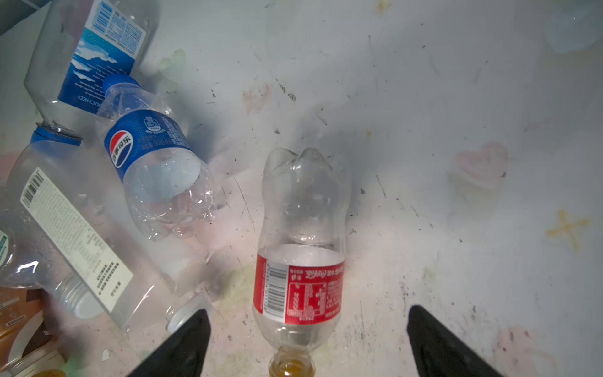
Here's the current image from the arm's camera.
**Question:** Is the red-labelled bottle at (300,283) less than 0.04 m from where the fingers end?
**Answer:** yes

